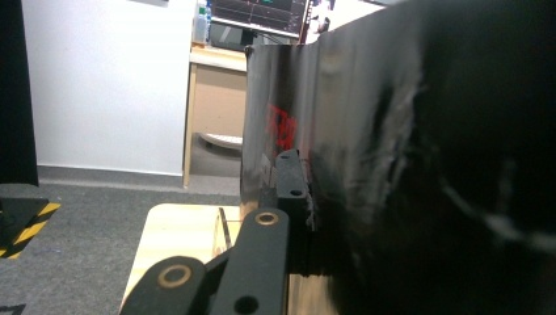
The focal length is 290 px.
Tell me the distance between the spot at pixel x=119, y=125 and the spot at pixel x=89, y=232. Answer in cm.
52 centimeters
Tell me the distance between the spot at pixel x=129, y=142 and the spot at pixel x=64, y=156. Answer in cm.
31 centimeters
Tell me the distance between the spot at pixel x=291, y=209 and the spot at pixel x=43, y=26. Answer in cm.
156 centimeters
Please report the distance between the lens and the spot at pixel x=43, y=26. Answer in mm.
1167 millimeters
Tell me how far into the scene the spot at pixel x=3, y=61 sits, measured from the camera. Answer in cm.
93 centimeters
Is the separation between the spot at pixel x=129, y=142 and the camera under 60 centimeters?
no
